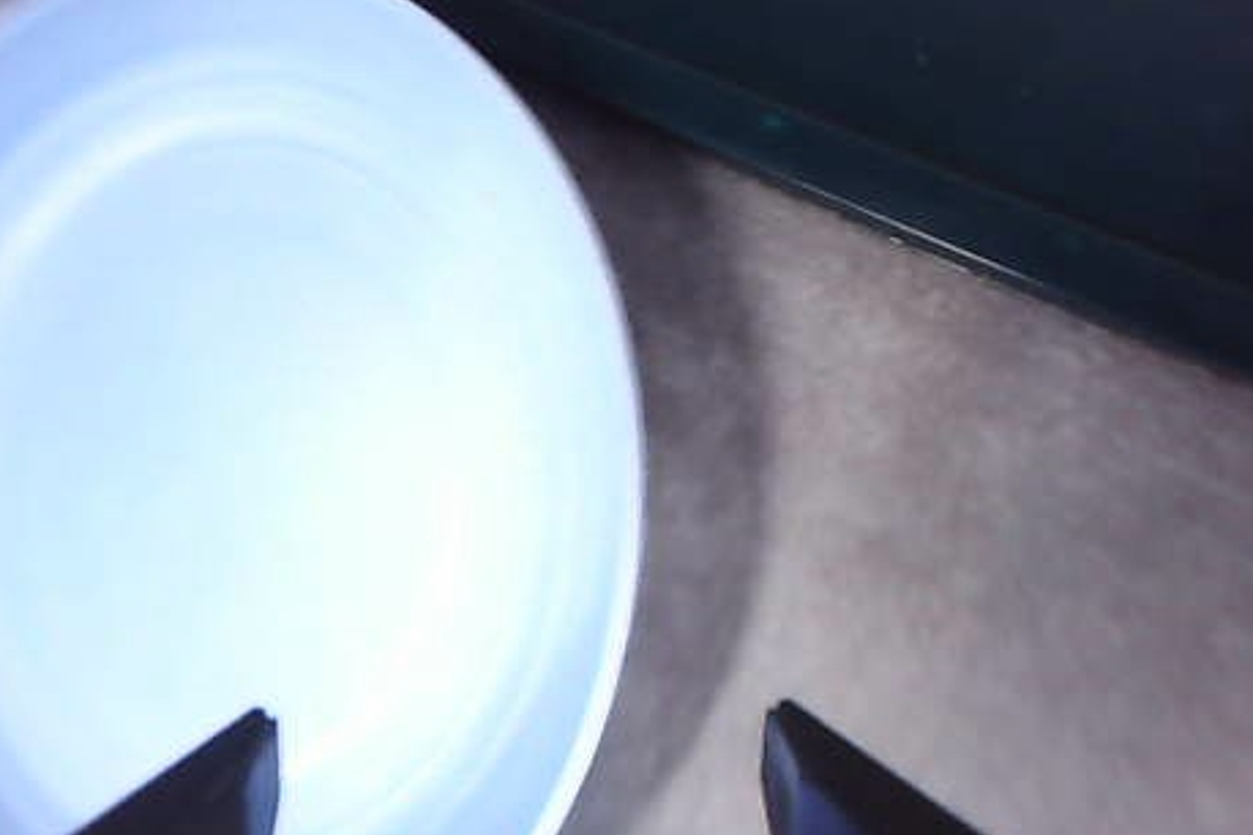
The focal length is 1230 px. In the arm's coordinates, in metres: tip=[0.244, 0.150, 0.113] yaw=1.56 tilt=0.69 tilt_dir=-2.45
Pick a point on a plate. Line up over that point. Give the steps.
Plate: pixel (200, 484)
Spot straight below the gripper: (765, 698)
Gap right in the picture ≈ -0.113 m
Gap up in the picture ≈ 0.039 m
Picture right, in the arm's axes = (cos(yaw), sin(yaw)) = (cos(1.56), sin(1.56)) = (0.011, 1.000)
Picture up, in the arm's axes = (-sin(yaw), cos(yaw)) = (-1.000, 0.011)
Move = gap right × picture right + gap up × picture up = -0.113 × (0.011, 1.000) + 0.039 × (-1.000, 0.011) = (-0.040, -0.113) m
Target = tip + move = (0.244, 0.150) + (-0.040, -0.113) = (0.204, 0.037) m
Length of the move = √((-0.040)² + (-0.113)²) = 0.120 m
Lined up to begin with (within 0.02 m)? 0.120 ≥ 0.02, so no
